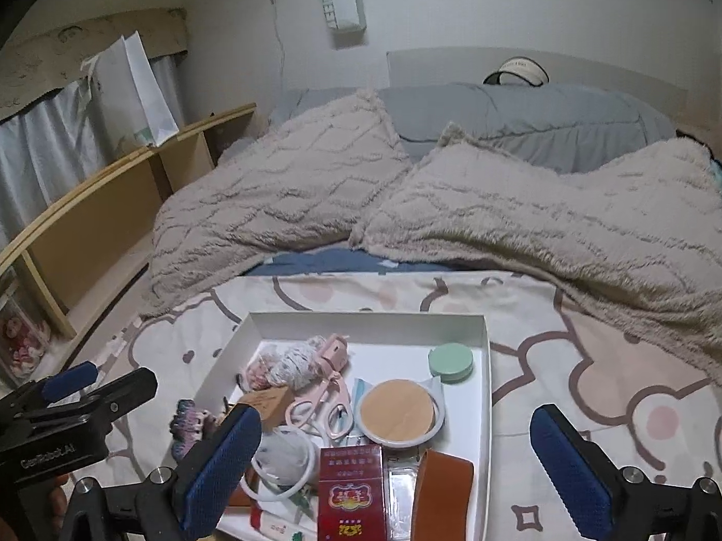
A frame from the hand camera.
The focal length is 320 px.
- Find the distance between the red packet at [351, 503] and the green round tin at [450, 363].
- 18.0 cm
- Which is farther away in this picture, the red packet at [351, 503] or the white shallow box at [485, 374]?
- the white shallow box
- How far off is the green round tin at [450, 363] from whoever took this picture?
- 33.8 cm
